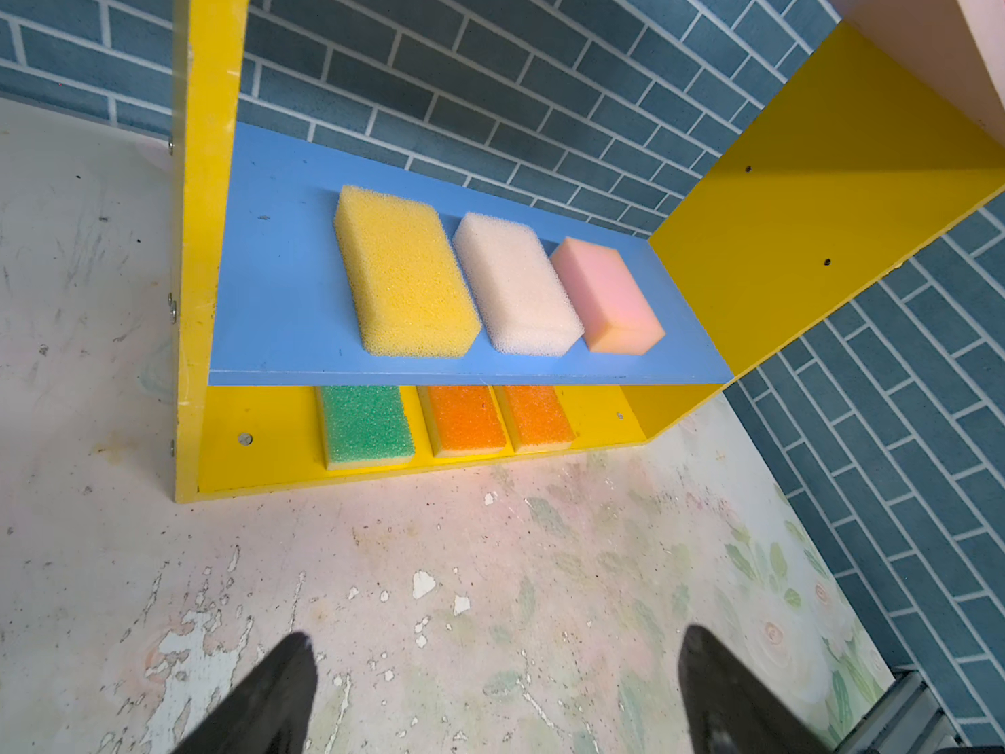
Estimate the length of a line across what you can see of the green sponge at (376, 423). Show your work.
Real size ~ 6.8 cm
Edge pixels: (322, 429), (407, 420)
Size in pixels = sqrt((407 - 322)**2 + (429 - 420)**2) = 85 px
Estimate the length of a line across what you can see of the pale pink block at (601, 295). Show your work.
Real size ~ 11.3 cm
Edge pixels: (568, 237), (635, 354)
Size in pixels = sqrt((635 - 568)**2 + (354 - 237)**2) = 135 px
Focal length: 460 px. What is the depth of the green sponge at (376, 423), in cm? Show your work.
Depth = focal length * real size / size in pixels = 460 * 6.8 / 85 = 36.8 cm
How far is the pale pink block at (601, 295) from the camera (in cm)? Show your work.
Depth = focal length * real size / size in pixels = 460 * 11.3 / 135 = 38.5 cm
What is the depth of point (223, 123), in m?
0.13
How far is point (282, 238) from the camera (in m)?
0.28
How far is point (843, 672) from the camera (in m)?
0.56
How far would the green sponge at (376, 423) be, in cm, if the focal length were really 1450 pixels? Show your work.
Depth = focal length * real size / size in pixels = 1450 * 6.8 / 85 = 116.0 cm
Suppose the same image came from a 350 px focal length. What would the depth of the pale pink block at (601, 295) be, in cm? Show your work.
Depth = focal length * real size / size in pixels = 350 * 11.3 / 135 = 29.3 cm
